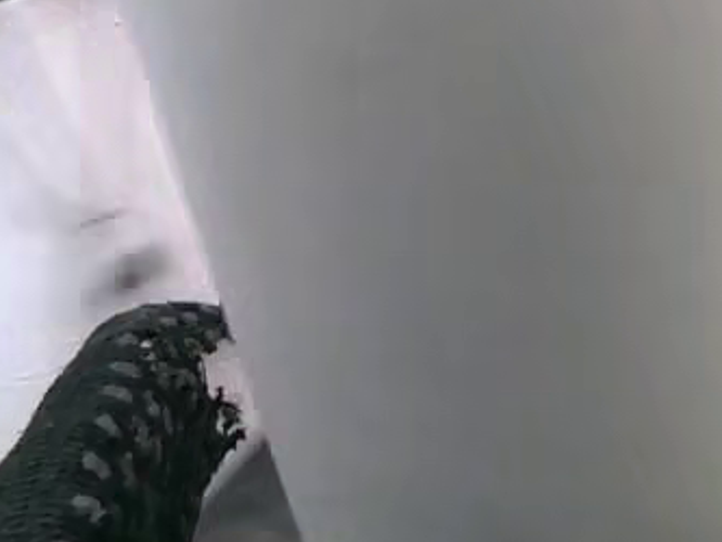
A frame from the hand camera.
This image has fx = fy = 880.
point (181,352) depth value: 8cm.
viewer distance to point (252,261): 6cm.
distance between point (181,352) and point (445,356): 3cm.
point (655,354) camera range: 5cm.
